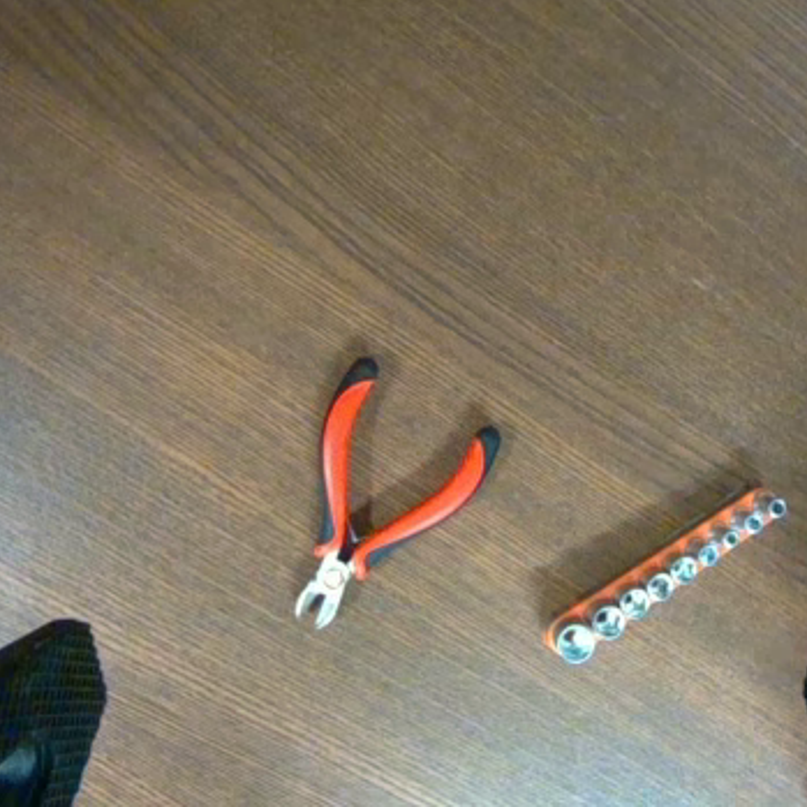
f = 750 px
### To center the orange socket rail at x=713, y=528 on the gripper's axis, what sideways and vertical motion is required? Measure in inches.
Move 4.4 in to the right and 5.1 in down.

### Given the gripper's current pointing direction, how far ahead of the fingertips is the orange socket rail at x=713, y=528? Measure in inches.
Approximately 8.0 in.

